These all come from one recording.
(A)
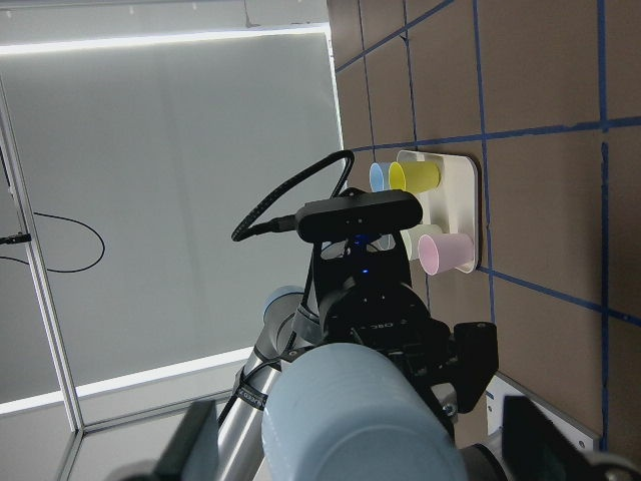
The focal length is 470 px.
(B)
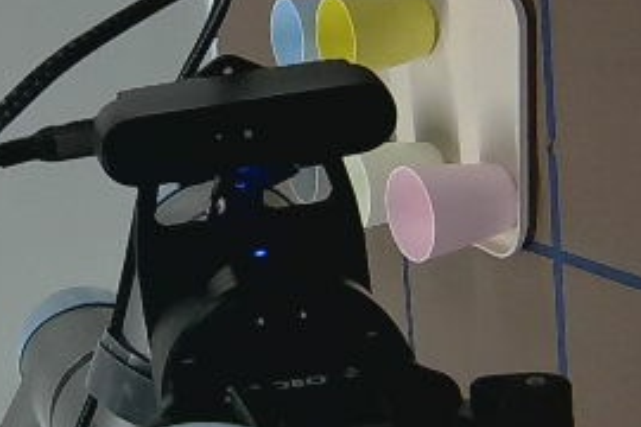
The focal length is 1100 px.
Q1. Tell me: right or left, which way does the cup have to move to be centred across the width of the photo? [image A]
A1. left

